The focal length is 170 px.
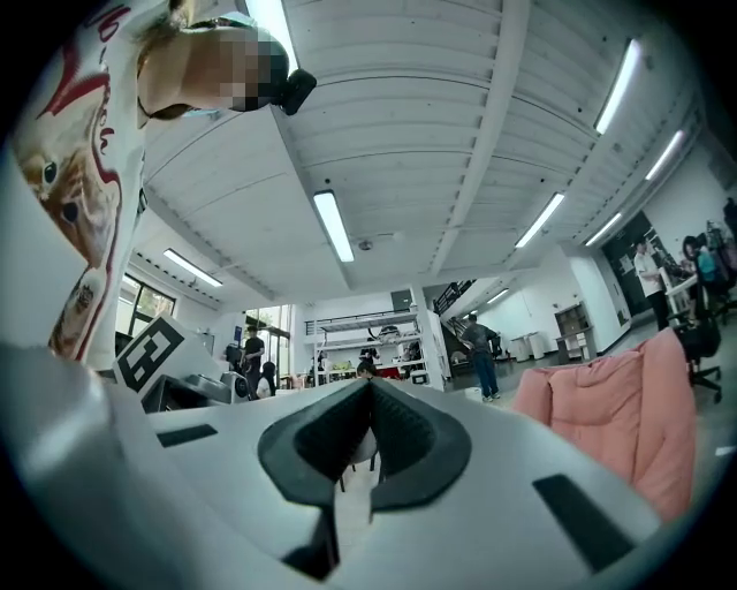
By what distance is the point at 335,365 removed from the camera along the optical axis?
9.798 feet

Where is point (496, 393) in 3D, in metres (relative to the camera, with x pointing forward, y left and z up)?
(2.606, -2.388, -1.940)

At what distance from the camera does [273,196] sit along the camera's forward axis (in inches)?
68.47

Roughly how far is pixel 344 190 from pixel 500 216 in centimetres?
251.5

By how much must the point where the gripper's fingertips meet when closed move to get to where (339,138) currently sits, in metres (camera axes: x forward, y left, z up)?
(1.231, 0.305, 1.524)

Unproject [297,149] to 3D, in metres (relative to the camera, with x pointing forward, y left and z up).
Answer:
(1.359, 0.732, 1.414)

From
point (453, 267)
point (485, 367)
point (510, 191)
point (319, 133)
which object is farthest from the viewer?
point (453, 267)

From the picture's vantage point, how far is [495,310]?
475.3 cm

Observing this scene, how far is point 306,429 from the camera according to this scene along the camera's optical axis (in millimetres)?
54

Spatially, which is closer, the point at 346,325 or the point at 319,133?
the point at 319,133

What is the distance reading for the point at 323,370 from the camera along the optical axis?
9.761 ft

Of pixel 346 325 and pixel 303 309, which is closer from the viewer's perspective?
pixel 346 325

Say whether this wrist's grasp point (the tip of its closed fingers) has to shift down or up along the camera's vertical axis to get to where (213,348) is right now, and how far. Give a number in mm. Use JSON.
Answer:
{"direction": "down", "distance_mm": 1364}

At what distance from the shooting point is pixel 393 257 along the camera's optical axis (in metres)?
3.199

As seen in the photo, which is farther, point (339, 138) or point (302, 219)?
point (302, 219)

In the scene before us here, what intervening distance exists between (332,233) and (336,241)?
0.157 m

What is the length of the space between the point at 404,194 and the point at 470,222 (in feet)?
4.351

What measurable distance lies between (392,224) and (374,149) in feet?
3.703

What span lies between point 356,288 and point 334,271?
744 mm

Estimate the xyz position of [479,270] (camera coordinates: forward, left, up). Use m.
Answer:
(3.795, -2.613, 0.522)

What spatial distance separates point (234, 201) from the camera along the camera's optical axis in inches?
65.30

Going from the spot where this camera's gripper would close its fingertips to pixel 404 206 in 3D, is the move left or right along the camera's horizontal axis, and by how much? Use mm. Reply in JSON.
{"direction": "right", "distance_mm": 458}

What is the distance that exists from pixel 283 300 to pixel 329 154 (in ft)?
10.457

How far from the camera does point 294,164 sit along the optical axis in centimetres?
138.4

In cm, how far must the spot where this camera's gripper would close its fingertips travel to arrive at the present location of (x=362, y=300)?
407.5

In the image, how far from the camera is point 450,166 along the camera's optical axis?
166.5cm

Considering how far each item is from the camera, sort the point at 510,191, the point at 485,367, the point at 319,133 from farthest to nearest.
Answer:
the point at 485,367 → the point at 510,191 → the point at 319,133
